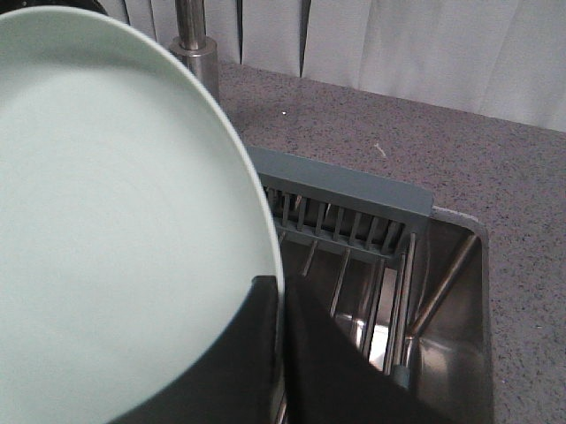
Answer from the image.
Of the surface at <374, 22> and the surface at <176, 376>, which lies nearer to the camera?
the surface at <176, 376>
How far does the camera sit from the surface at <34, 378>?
16.2 cm
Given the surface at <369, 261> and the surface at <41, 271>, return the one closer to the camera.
the surface at <41, 271>
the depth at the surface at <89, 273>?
16.4 cm
